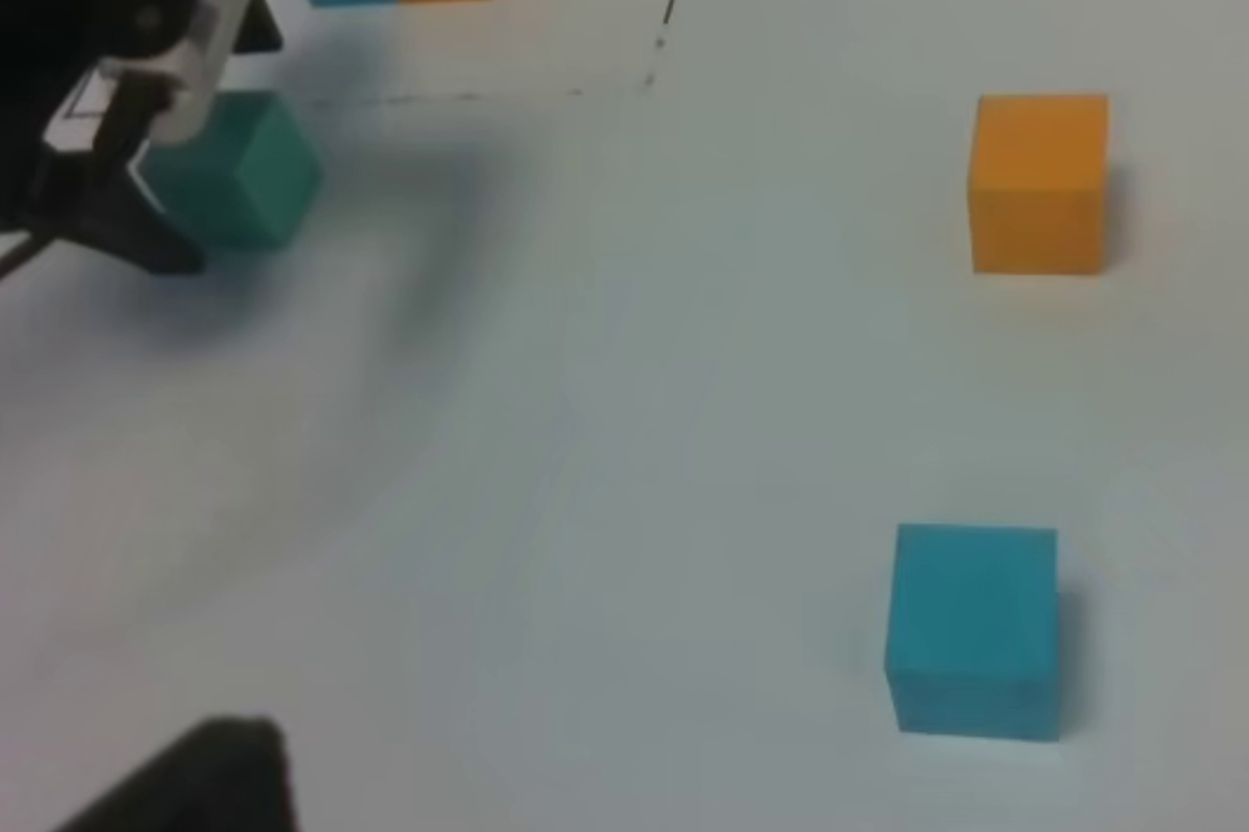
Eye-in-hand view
> Order the teal-green block at x=238, y=174 and the orange block at x=1039, y=183 by distance to the camera: which is closest?
The orange block
> How far from the camera would you say the blue block at x=970, y=634 is?
13.9 in
> What width must the gripper clear to close on the blue block at x=970, y=634?
1.7 in
> how wide would u say the orange block at x=1039, y=183 is
1.6 in
